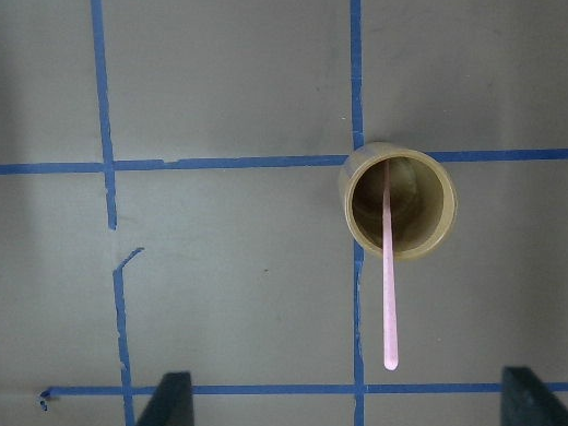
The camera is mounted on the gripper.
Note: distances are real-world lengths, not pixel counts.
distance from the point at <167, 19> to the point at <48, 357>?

368mm.

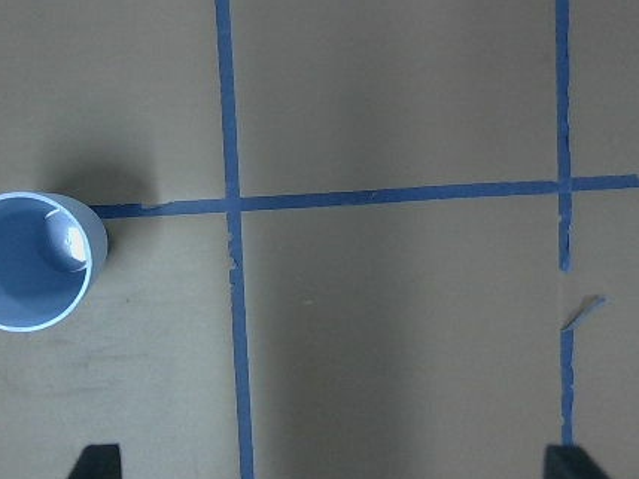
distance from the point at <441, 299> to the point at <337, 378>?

95mm.

